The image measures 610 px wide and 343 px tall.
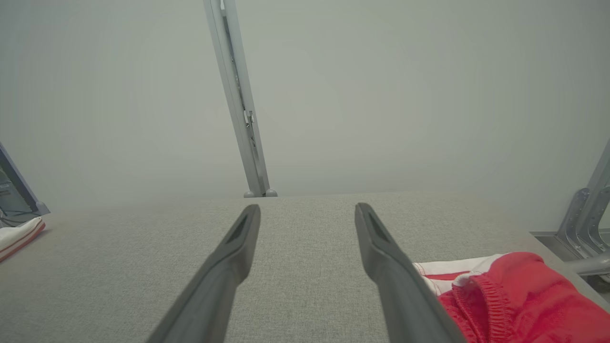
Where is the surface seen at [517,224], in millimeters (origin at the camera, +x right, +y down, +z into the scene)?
(335, 52, 357)

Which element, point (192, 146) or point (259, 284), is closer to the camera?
point (259, 284)

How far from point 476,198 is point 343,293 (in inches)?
13.74

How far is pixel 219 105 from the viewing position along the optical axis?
2.247 ft

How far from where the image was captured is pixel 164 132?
0.746 m

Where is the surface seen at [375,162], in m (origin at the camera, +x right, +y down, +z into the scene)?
(0.216, -0.086, 0.709)

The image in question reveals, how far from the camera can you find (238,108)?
2.256 feet

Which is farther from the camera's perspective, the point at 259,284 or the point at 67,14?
the point at 67,14

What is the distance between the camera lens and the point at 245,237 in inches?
3.28

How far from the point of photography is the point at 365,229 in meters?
0.090

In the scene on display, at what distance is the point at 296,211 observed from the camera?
428 millimetres

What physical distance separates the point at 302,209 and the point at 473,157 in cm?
54.7

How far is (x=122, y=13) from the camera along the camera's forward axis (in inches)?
23.38

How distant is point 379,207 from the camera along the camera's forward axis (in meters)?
0.419

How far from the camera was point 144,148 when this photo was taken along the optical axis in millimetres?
780

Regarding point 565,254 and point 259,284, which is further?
point 565,254

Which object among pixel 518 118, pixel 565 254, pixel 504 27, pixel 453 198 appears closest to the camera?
pixel 453 198

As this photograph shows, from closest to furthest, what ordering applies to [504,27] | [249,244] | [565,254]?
[249,244]
[504,27]
[565,254]

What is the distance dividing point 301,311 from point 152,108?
0.757 m

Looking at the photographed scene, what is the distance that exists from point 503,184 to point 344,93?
53.8cm

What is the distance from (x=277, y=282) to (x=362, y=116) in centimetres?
52.5

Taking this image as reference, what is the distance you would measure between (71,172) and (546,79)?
4.994 ft

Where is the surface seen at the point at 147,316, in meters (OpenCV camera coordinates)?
(-0.173, 0.138, 0.254)
